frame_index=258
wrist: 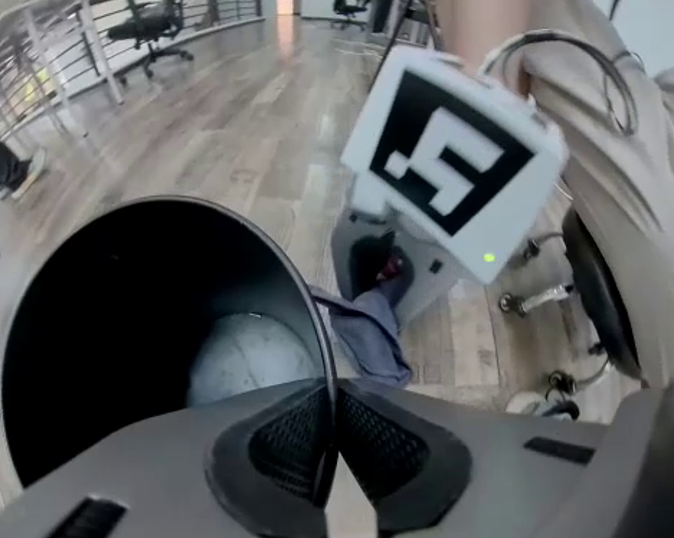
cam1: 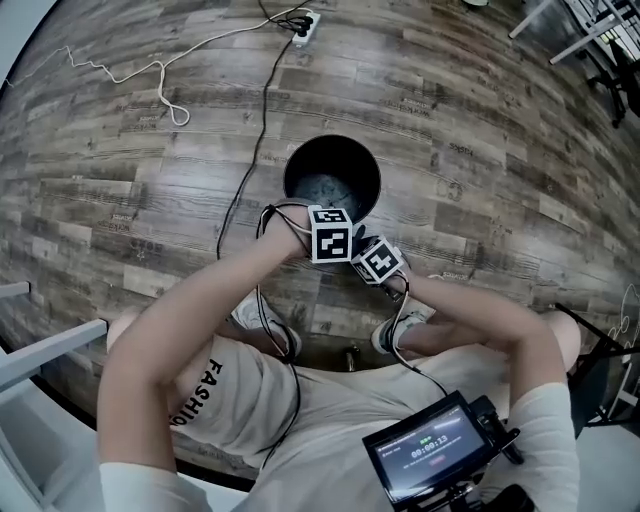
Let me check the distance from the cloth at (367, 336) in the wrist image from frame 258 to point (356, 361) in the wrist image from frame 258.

Somewhere around 1.4 inches.

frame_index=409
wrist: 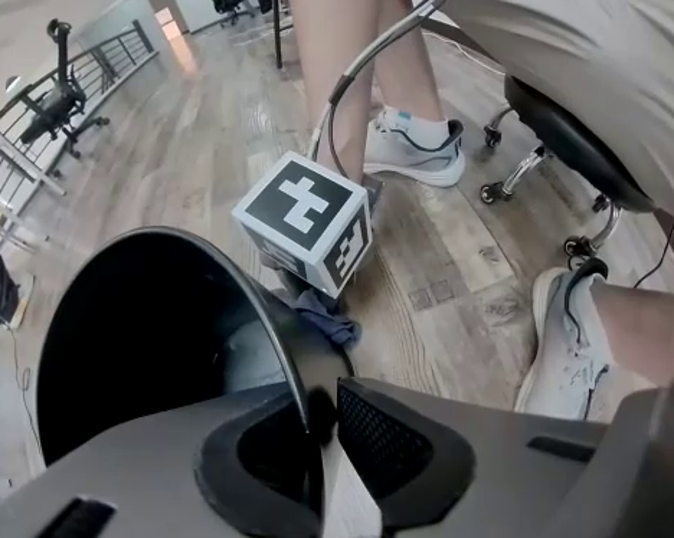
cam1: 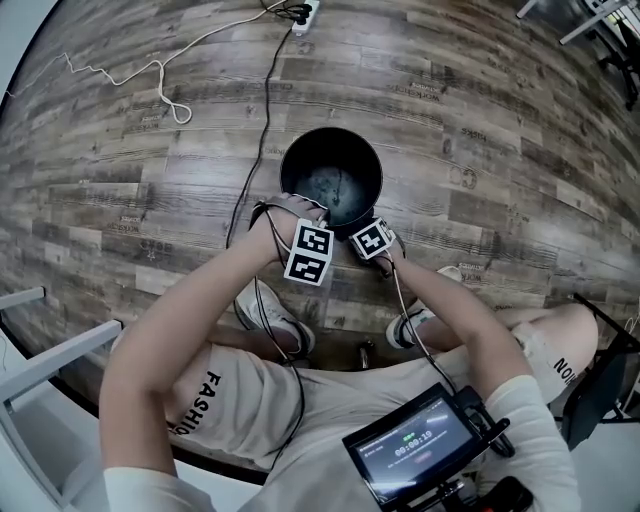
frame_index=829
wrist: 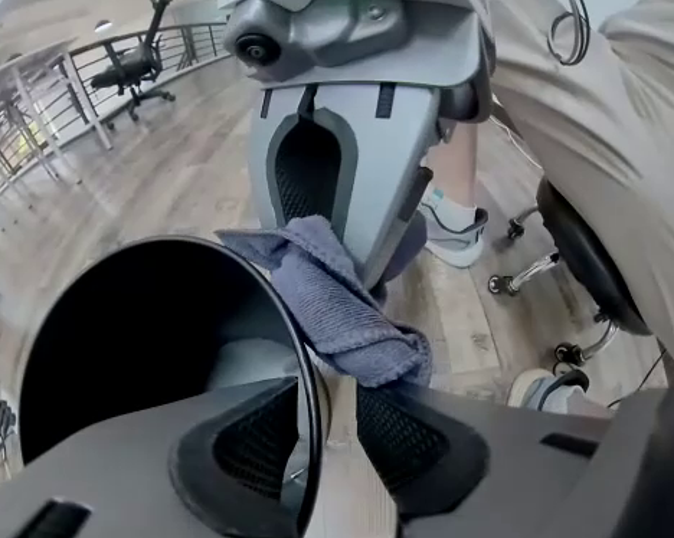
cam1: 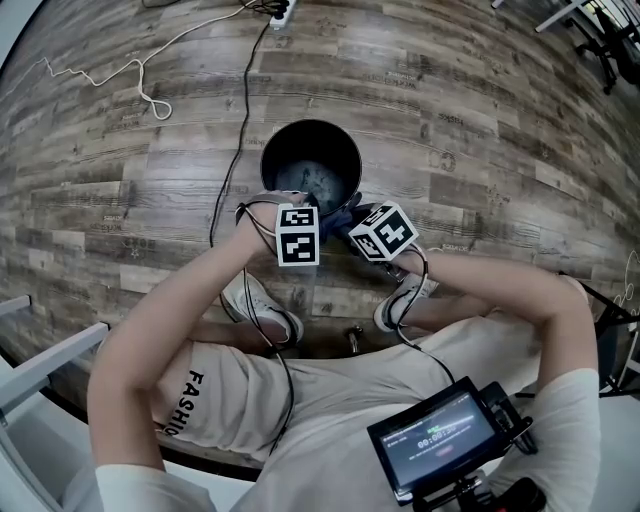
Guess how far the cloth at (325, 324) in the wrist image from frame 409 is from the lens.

It's 10.7 inches away.

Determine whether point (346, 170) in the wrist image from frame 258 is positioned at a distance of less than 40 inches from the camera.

Yes

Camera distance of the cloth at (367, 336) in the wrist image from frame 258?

Roughly 7.0 inches from the viewpoint.

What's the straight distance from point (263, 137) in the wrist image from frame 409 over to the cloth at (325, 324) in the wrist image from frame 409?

Just about 20.8 inches.

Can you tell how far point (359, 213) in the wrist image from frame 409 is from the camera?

It's 5.5 inches away.

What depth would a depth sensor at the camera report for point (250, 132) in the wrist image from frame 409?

It's 21.3 inches away.

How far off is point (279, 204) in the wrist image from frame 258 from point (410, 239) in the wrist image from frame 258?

~14.5 inches

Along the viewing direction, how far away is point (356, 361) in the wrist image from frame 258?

7.6 inches, roughly.

